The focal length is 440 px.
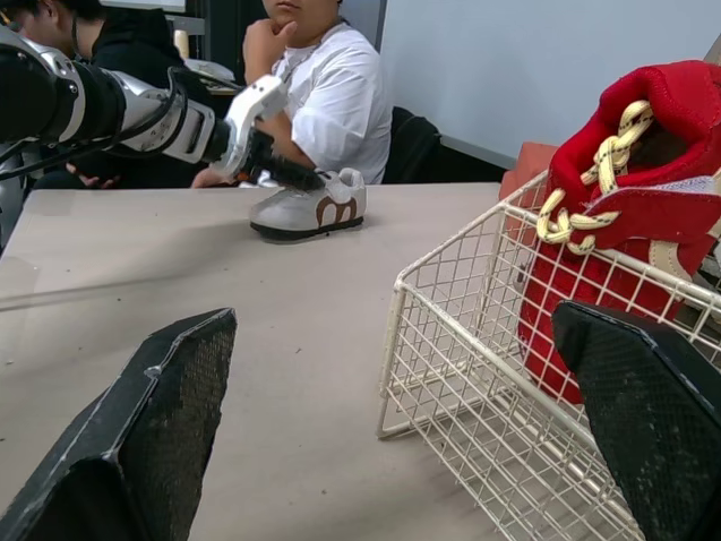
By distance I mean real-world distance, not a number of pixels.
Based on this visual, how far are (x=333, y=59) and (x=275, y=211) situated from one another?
0.557 meters

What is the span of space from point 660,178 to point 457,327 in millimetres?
93

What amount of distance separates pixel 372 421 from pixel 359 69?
0.801m

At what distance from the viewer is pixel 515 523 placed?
227 millimetres

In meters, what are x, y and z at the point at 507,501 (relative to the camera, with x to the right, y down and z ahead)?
(0.079, 0.124, 0.236)

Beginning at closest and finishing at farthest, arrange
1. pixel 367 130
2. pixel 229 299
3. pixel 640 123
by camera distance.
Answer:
1. pixel 640 123
2. pixel 229 299
3. pixel 367 130

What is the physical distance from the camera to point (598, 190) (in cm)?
17.9

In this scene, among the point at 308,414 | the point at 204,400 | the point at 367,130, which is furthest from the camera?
the point at 367,130

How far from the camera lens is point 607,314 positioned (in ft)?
0.278

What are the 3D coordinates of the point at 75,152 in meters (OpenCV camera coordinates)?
(-0.223, -0.092, 0.344)

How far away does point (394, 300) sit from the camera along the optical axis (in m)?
0.215

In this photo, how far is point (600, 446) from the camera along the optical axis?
3.32 inches

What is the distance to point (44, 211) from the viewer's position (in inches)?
19.99

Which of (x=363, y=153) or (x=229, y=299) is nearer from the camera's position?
(x=229, y=299)

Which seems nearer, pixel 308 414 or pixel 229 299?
pixel 308 414

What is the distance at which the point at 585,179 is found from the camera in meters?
0.188

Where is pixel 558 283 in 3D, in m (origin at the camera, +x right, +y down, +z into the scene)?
(0.094, 0.006, 0.211)

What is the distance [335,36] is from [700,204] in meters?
0.928

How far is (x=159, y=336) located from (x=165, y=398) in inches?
0.55

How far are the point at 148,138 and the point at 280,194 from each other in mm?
161

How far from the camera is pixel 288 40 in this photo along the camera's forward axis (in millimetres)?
946

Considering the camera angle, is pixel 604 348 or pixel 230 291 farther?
pixel 230 291

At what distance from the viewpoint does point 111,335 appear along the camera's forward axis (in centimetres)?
32.7
